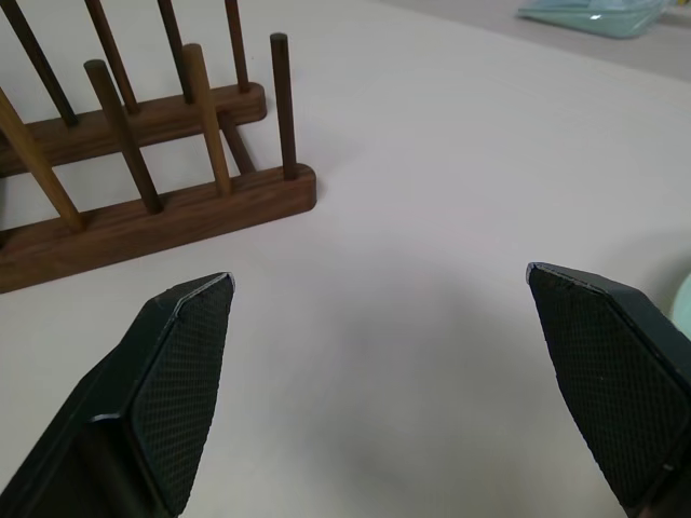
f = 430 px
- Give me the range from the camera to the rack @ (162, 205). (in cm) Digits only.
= 22.4
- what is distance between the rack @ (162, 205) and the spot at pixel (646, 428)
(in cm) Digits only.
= 22.0
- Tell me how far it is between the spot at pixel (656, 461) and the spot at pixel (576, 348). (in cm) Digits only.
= 2.4
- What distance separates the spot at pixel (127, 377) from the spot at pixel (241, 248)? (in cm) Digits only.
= 17.4
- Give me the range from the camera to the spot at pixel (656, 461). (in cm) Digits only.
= 6.2
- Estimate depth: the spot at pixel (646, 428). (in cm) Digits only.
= 6.4
